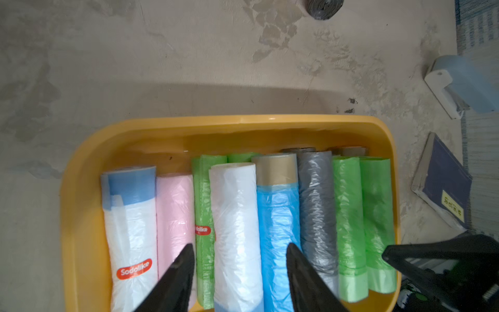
**If a tool must reach the labelled roll at (129,229) from the side facing the white roll at (234,229), is that left or right, from the camera's view?**
right

**A gripper heading camera-right to come level with the labelled roll at (129,229) halts here. Which error is this, stopped short or overshot?**
overshot

**After a quarter turn counterclockwise, is the blue roll at (278,221) below or above the pink roll at (173,211)?**
above

**Panning a tight window horizontally from the pink roll at (173,211) toward the blue roll at (278,221): is that a pan to the left or right?**
right

